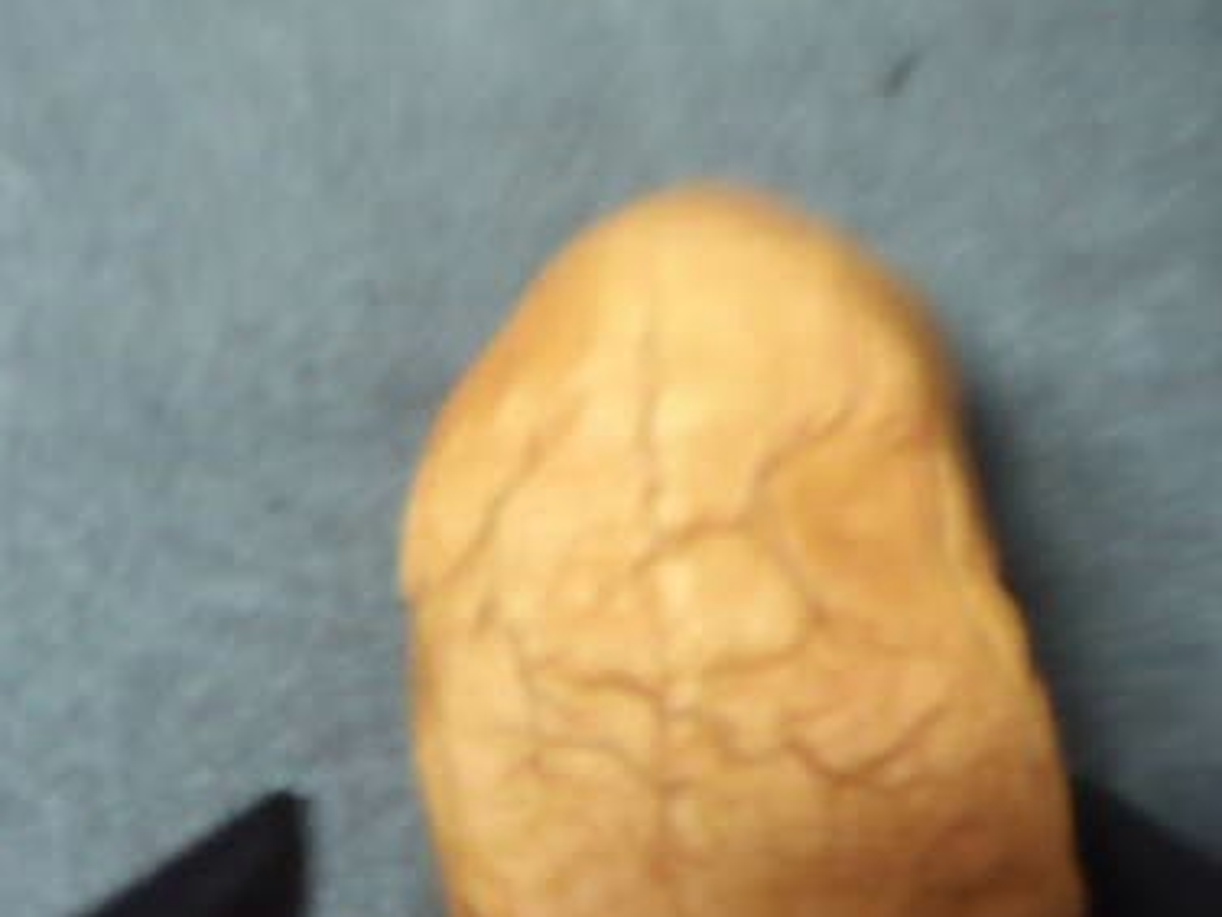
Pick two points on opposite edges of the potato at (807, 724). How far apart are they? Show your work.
Real span ≈ 4.7 cm
Opposite edges: (428, 801), (1036, 679)
Span in pixels = √((1036 - 428)² + (801 - 679)²) = 620 px
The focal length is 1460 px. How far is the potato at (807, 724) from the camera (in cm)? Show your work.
Distance from the camera = focal length × real span / span in pixels = 1460 × 4.7 / 620 = 11.1 cm
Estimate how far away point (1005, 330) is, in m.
0.159
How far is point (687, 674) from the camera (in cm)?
10.7
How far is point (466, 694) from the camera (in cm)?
11.1
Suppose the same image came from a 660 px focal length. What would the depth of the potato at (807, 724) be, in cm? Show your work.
Distance from the camera = focal length × real span / span in pixels = 660 × 4.7 / 620 = 5.0 cm
